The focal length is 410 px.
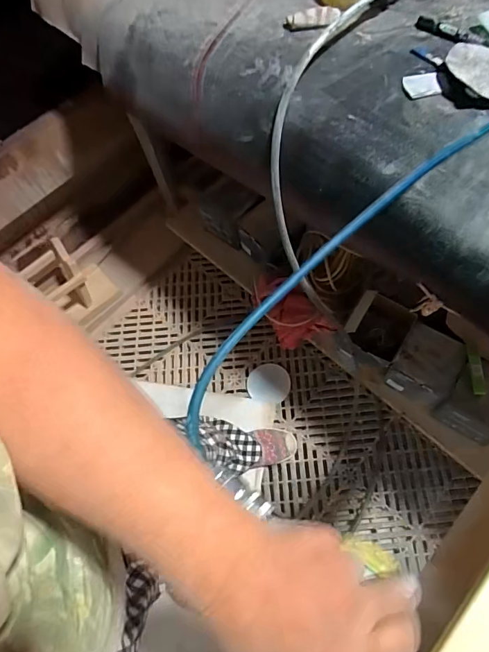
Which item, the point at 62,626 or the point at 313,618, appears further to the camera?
the point at 62,626

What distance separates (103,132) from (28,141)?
0.188 metres

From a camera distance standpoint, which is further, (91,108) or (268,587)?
(91,108)

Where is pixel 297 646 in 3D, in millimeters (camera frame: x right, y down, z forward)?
(29, 168, 209)

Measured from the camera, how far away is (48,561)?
27.7cm

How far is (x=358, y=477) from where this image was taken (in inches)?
39.07

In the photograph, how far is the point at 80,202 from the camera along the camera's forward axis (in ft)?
4.493

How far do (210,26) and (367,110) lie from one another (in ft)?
1.006

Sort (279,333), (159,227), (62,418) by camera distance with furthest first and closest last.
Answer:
(159,227) → (279,333) → (62,418)

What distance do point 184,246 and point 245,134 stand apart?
0.711 metres

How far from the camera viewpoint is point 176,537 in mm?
212

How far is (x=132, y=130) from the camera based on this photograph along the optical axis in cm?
121.3

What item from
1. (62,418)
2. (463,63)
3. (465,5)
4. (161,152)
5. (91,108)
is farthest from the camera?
(161,152)

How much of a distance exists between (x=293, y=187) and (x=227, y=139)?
142mm

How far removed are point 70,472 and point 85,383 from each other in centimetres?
4.3

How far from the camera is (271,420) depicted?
42.79 inches

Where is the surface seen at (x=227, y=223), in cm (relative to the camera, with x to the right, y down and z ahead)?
(-3.8, -26.9, 110.9)

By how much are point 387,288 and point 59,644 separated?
0.865 metres

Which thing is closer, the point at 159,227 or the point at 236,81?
the point at 236,81

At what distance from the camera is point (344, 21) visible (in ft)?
1.999

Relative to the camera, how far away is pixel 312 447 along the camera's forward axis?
104.6 centimetres

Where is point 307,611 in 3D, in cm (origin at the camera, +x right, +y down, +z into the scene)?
(3.5, 15.3, 21.3)

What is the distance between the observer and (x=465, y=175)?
48.9cm
